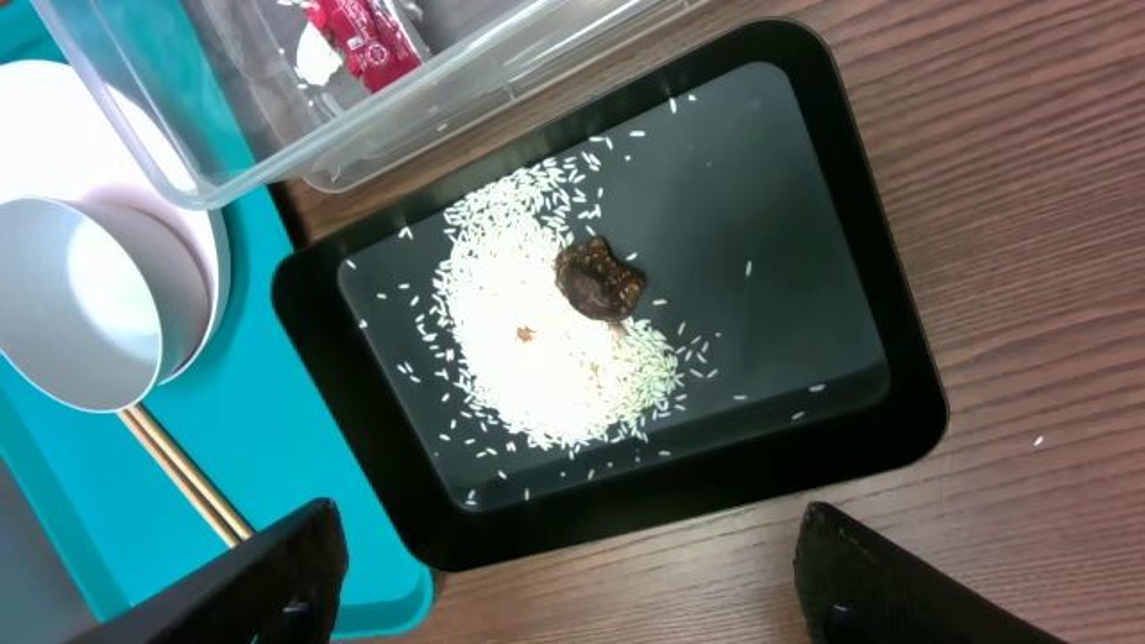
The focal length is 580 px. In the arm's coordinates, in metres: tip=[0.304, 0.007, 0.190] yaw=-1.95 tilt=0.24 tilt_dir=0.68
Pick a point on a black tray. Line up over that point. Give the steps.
Black tray: pixel (741, 186)
Where the gripper would land: (656, 270)
Error right in the picture ≈ 0.036 m
Error up in the picture ≈ 0.040 m
Picture right, in the arm's axes = (cos(yaw), sin(yaw)) = (cos(-1.95), sin(-1.95)) = (-0.370, -0.929)
Picture up, in the arm's axes = (-sin(yaw), cos(yaw)) = (0.929, -0.370)
Move = error right × picture right + error up × picture up = 0.036 × (-0.370, -0.929) + 0.040 × (0.929, -0.370) = (0.024, -0.048) m
New position = tip + move = (0.304, 0.007) + (0.024, -0.048) = (0.328, -0.041) m
Distance to move = √(0.024² + (-0.048)²) = 0.054 m
Lined up before the move (within 0.02 m)? 0.054 ≥ 0.02, so no
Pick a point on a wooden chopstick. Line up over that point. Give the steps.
Wooden chopstick: pixel (176, 476)
Where the gripper would land: (656, 270)
Error right in the picture ≈ -0.311 m
Error up in the picture ≈ -0.157 m
Picture right, in the arm's axes = (cos(yaw), sin(yaw)) = (cos(-1.95), sin(-1.95)) = (-0.370, -0.929)
Picture up, in the arm's axes = (-sin(yaw), cos(yaw)) = (0.929, -0.370)
Move = error right × picture right + error up × picture up = -0.311 × (-0.370, -0.929) + (-0.157) × (0.929, -0.370) = (-0.031, 0.347) m
New position = tip + move = (0.304, 0.007) + (-0.031, 0.347) = (0.273, 0.354) m
Distance to move = √((-0.031)² + 0.347²) = 0.348 m
Lined up before the move (within 0.02 m)? 0.348 ≥ 0.02, so no
